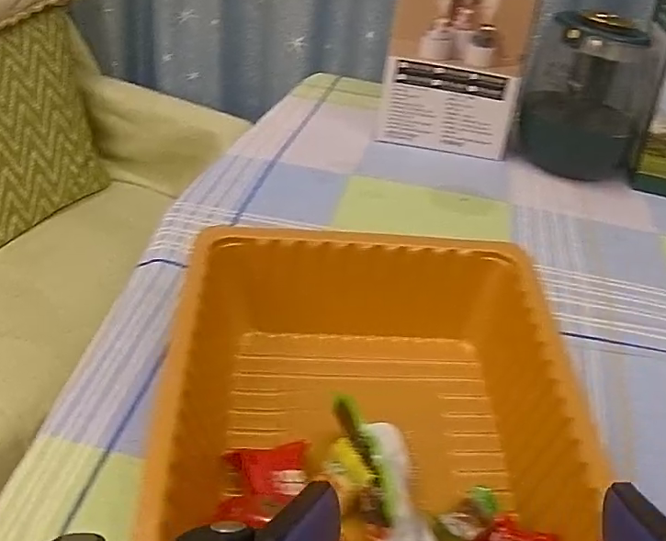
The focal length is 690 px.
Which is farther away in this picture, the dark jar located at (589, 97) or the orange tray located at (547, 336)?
the dark jar
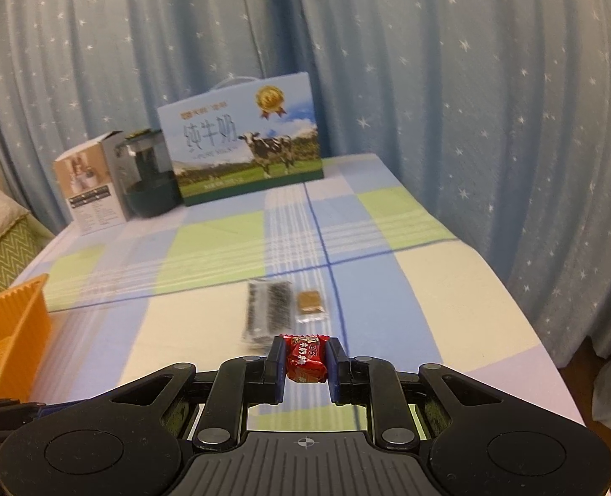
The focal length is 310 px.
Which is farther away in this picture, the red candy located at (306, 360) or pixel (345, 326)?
pixel (345, 326)
